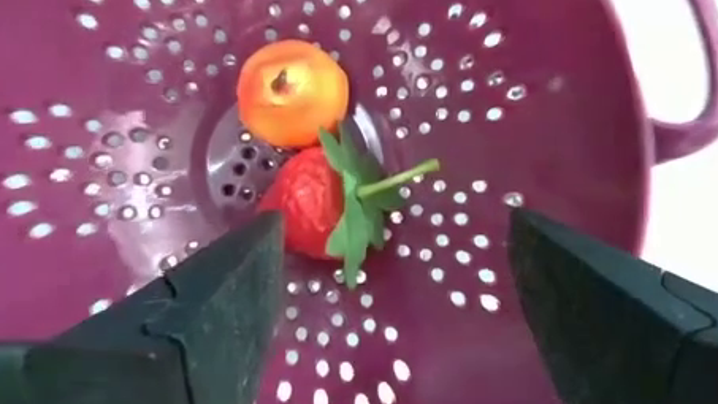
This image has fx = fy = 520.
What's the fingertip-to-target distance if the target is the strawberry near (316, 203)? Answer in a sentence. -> Distance is 0.037 m.
